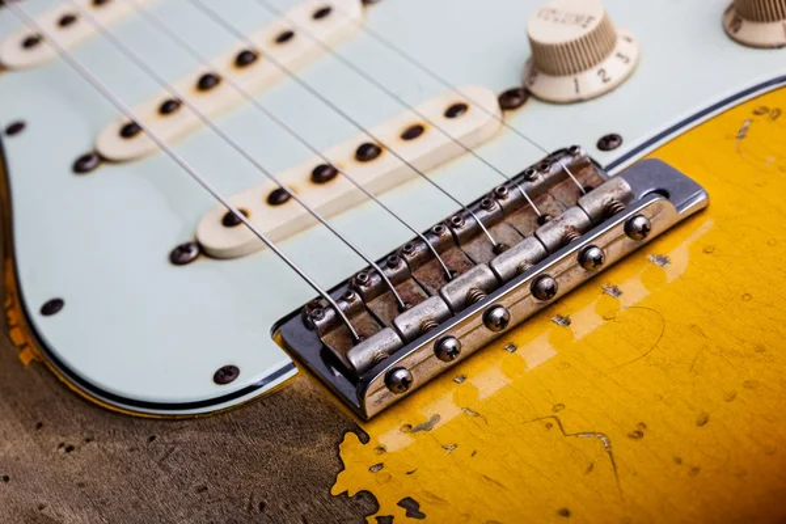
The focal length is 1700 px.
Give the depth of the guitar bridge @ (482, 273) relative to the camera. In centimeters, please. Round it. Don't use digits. Thirty-two centimetres.
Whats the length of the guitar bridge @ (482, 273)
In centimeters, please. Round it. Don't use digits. Eight centimetres.
